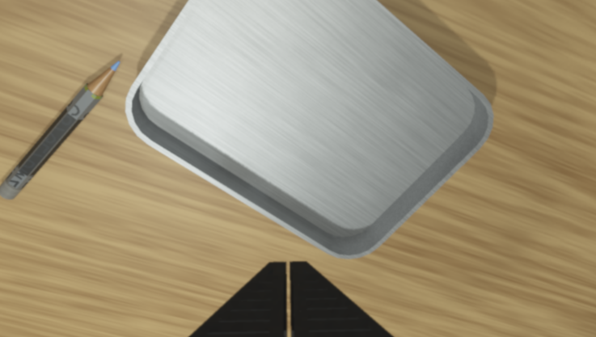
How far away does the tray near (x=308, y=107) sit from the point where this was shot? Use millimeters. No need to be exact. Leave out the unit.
246
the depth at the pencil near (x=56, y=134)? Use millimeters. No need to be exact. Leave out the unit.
237
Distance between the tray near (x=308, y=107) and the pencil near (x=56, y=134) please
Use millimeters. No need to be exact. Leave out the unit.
122
